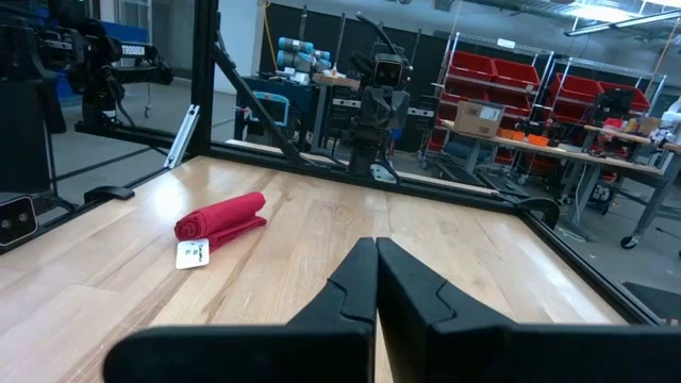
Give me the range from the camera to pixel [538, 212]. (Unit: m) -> 0.74
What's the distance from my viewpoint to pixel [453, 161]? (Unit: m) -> 3.05
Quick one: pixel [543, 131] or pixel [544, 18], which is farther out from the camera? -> pixel [544, 18]
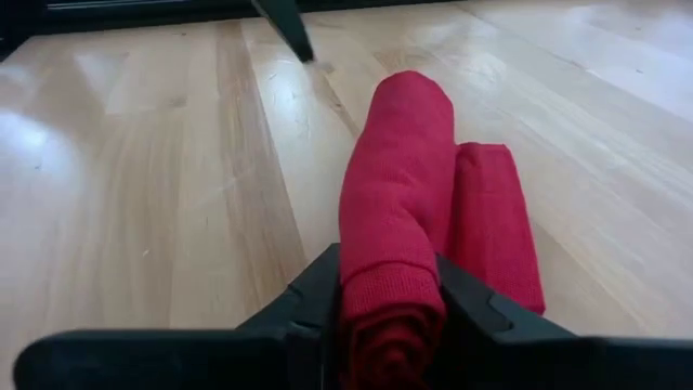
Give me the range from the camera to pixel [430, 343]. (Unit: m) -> 0.07
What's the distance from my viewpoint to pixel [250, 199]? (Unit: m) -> 0.13
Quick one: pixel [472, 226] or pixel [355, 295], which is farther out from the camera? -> pixel [472, 226]
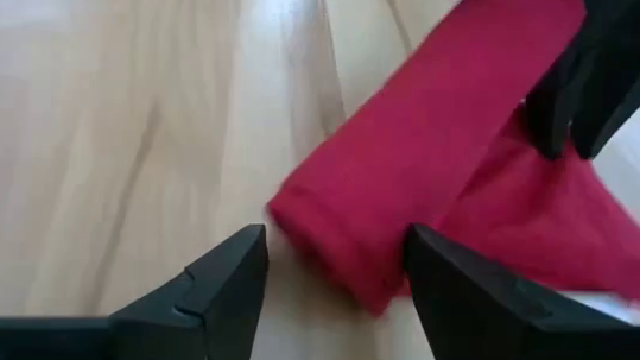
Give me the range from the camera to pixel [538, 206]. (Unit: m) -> 0.14
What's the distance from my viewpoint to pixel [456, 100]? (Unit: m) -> 0.13
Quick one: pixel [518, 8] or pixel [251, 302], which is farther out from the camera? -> pixel [518, 8]
